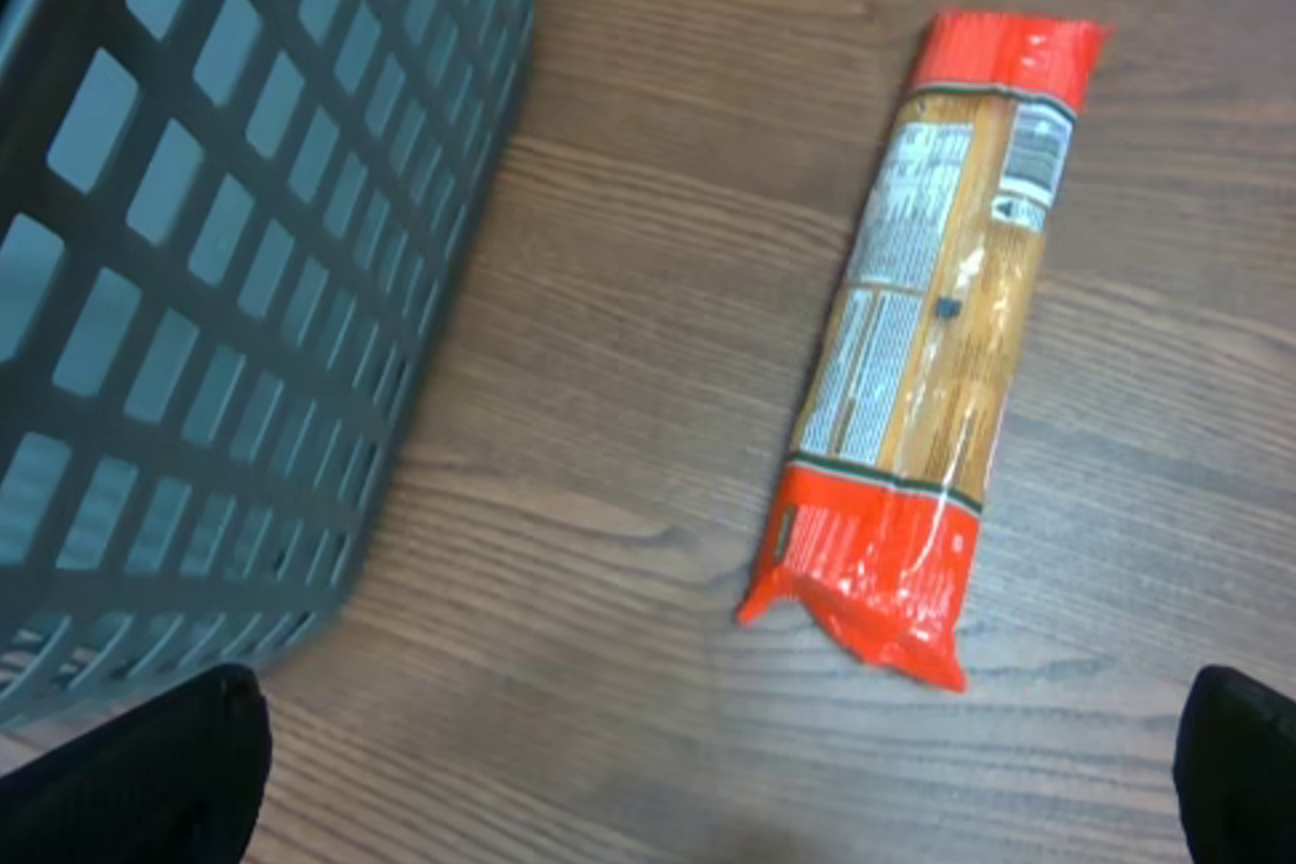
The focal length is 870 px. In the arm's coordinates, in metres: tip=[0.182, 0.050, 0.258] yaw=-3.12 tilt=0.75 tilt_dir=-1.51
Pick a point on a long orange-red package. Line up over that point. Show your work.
Long orange-red package: pixel (868, 550)
Going straight down, the gripper lands at: (731, 686)
Offset right in the picture ≈ 0.052 m
Offset up in the picture ≈ 0.049 m
Picture right, in the arm's axes = (cos(yaw), sin(yaw)) = (cos(-3.12), sin(-3.12)) = (-1.000, -0.022)
Picture up, in the arm's axes = (-sin(yaw), cos(yaw)) = (0.022, -1.000)
Move = offset right * picture right + offset up * picture up = 0.052 * (-1.000, -0.022) + 0.049 * (0.022, -1.000) = (-0.051, -0.050) m
Goal = tip + move = (0.182, 0.050) + (-0.051, -0.050) = (0.131, 0.000) m
Distance to move = sqrt((-0.051)^2 + (-0.050)^2) = 0.071 m
Lined up to begin with (within 0.02 m)? 0.071 >= 0.02, so no
